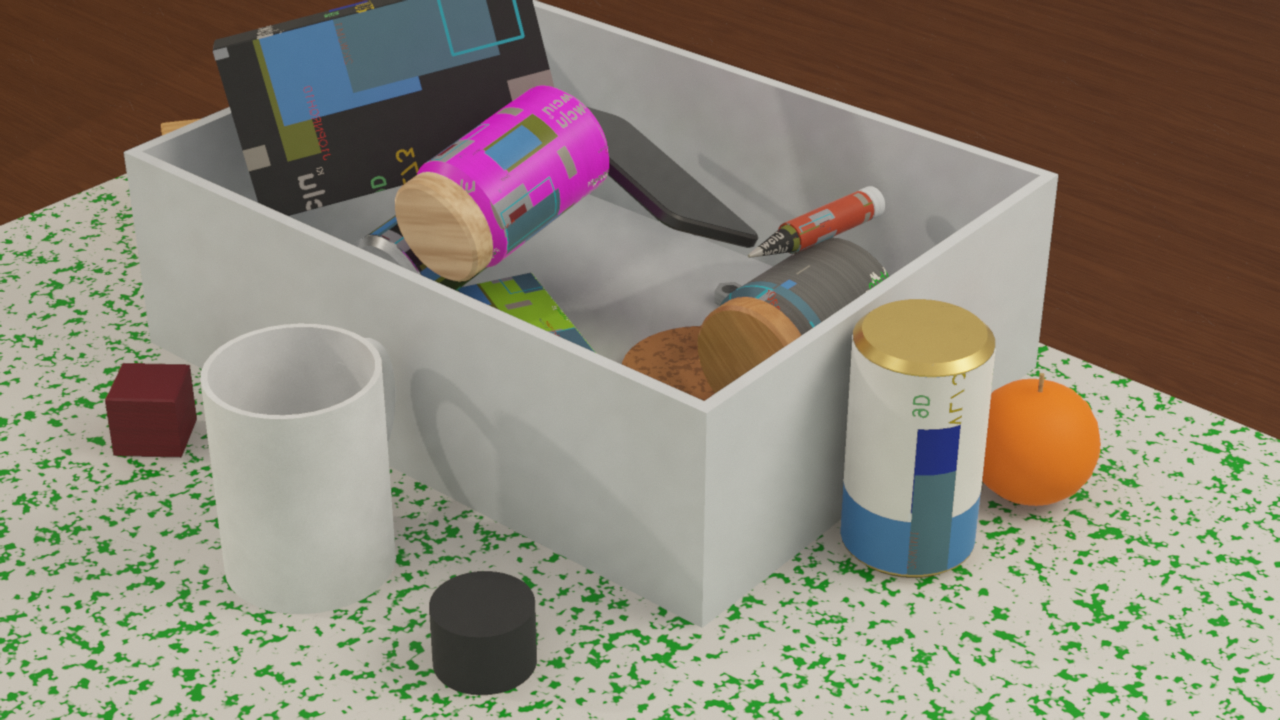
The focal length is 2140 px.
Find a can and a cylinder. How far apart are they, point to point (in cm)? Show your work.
Can: pixel (916, 436), depth: about 98.3 cm
Cylinder: pixel (483, 632), depth: about 94.2 cm
Difference across the image: about 21.4 cm
Depth difference = 98.3 - 94.2 = 4.1 cm
Straight-line distance = sqrt(difference across the image^2 + depth difference^2) = sqrt(21.4^2 + 4.1^2) = 21.8 cm
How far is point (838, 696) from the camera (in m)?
0.957
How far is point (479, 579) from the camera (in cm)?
97.5
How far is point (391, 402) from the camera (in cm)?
106.5
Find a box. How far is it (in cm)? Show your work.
Pixel: (372, 91)
Edges: (237, 131), (545, 51)
Size in the image = sqrt((545 - 237)^2 + (131 - 51)^2) = 318 px
Real size: about 17.1 cm
Depth = focal length * real size / size in the image = 2140 * 17.1 / 318 = 115.1 cm
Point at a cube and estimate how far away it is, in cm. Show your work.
Pixel: (151, 410)
Edges: (151, 363), (151, 456)
Size in the image = 456 - 363 = 93 px
Real size: about 4.9 cm
Depth = focal length * real size / size in the image = 2140 * 4.9 / 93 = 112.8 cm
